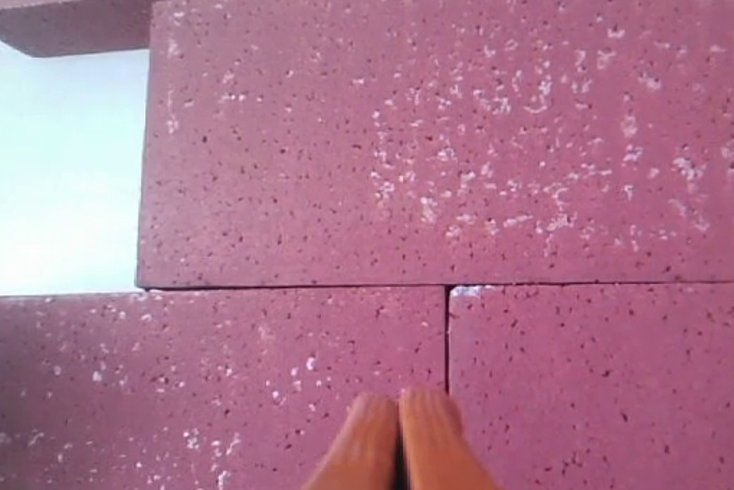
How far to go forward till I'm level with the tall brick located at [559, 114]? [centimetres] 14.1 centimetres
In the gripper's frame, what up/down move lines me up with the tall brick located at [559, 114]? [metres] 0.033 metres up
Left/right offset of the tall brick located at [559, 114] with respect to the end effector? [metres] 0.054 metres right
